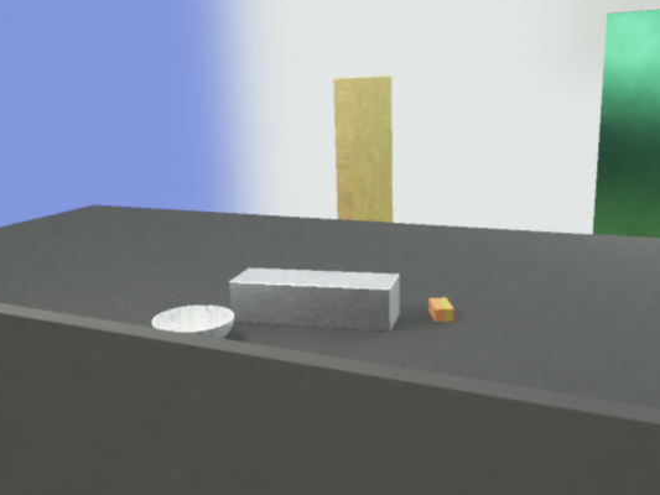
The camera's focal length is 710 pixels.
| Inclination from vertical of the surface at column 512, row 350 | 90 deg |
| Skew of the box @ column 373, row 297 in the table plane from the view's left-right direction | 15 deg |
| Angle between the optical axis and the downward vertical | 77 deg |
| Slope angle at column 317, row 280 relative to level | 1 deg |
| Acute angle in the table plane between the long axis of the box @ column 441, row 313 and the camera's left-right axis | 88 deg |
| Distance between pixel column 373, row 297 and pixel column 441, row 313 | 10.4 cm |
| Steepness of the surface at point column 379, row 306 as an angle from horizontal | 90 deg |
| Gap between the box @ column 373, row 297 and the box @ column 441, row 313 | 4.4 cm |
